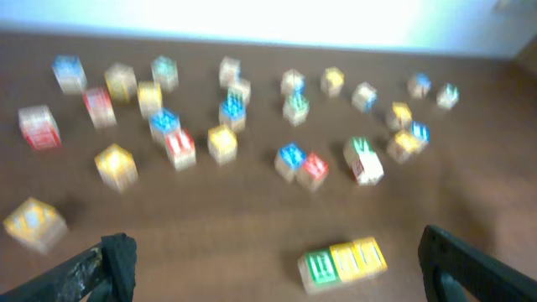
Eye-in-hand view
The distance from the fingertips to the wooden cube @ 36,226 is two hundred seventy-seven millimetres.
